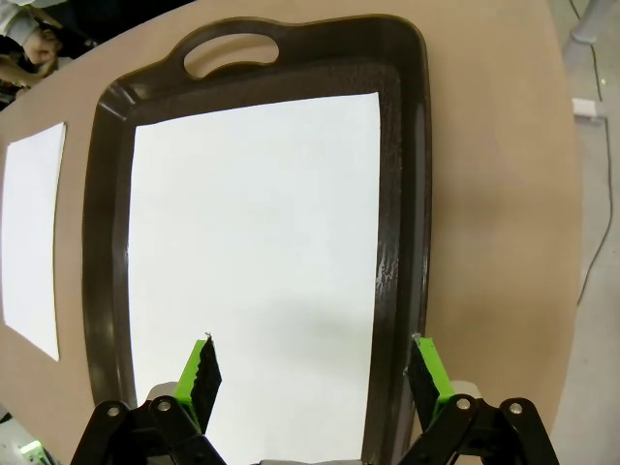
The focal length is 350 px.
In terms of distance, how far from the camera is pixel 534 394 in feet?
0.56

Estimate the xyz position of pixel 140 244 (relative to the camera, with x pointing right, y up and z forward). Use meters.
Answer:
(-0.142, -0.004, 0.271)

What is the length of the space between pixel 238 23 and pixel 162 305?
0.730 ft

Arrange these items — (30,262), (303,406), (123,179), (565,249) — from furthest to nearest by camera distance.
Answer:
1. (30,262)
2. (123,179)
3. (303,406)
4. (565,249)

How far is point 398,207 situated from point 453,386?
113mm

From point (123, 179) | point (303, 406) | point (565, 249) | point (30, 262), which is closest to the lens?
point (565, 249)

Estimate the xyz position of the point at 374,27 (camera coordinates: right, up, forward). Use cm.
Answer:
(3.9, 12.9, 18.3)

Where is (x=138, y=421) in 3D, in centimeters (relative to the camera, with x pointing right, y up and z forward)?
(-5.7, -6.1, 9.5)

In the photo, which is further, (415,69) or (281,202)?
(281,202)

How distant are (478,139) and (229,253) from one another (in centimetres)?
18.0

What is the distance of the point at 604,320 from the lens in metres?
0.68

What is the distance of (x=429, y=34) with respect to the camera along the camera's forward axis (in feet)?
0.64

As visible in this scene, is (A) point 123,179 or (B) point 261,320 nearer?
(B) point 261,320

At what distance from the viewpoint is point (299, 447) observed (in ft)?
0.73

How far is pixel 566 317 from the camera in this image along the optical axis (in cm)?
16.8

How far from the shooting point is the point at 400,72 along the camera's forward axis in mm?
195

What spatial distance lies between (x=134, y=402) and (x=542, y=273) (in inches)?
13.77

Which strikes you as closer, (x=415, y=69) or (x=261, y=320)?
(x=415, y=69)

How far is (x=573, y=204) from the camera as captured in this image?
0.552 ft

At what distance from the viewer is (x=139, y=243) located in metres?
0.27

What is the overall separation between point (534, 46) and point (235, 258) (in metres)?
0.25

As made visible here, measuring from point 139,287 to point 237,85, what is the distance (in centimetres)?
18.3

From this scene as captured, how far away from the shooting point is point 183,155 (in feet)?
0.84
